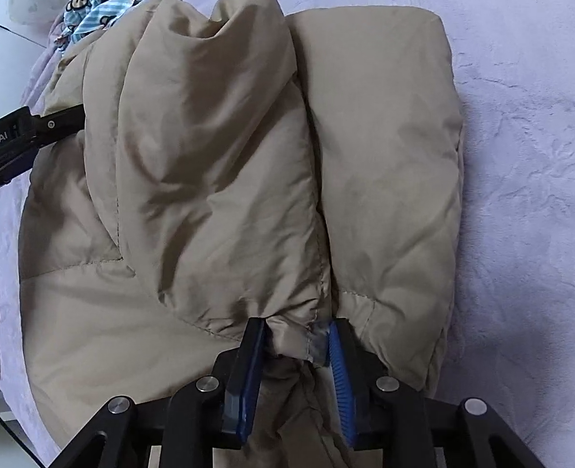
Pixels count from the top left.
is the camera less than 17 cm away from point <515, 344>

Yes.

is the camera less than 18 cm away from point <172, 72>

Yes.

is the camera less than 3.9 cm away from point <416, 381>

No.

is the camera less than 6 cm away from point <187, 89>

No.

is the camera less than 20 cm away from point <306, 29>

Yes.

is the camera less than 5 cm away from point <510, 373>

No.

